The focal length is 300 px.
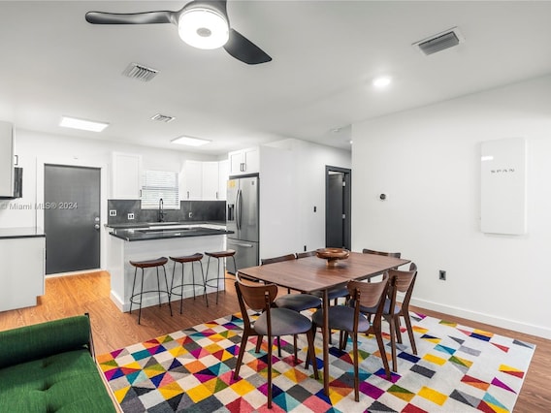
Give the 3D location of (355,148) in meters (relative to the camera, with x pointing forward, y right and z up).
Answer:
(4.64, 1.23, 0.90)

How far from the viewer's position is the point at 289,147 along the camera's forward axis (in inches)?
228

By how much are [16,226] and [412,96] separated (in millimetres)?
6384

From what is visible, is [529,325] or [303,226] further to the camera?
[303,226]

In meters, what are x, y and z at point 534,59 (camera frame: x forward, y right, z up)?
(2.77, 2.33, 1.33)

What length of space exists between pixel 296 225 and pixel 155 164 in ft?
11.3

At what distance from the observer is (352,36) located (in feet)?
7.61

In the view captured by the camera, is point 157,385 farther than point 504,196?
No

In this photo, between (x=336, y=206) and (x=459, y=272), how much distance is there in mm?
3835

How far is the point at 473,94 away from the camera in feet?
11.6

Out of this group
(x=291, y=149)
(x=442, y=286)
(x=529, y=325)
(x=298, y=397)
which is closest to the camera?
(x=298, y=397)

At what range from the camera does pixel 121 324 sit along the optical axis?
10.6 feet

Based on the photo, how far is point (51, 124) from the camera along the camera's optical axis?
459cm

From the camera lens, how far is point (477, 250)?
11.6ft

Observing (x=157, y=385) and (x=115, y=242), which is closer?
(x=157, y=385)

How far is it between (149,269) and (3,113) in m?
3.07

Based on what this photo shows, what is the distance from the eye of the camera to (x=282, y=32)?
88.6 inches

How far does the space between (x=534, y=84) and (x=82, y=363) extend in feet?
15.0

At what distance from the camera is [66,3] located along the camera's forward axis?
1.87 metres

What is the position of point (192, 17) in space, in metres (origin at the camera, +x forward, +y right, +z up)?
(1.61, -0.46, 1.04)

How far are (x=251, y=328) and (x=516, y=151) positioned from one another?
330cm

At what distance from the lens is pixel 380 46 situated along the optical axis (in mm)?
2465

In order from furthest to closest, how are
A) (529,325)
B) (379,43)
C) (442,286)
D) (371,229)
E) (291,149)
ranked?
(291,149) → (371,229) → (442,286) → (529,325) → (379,43)
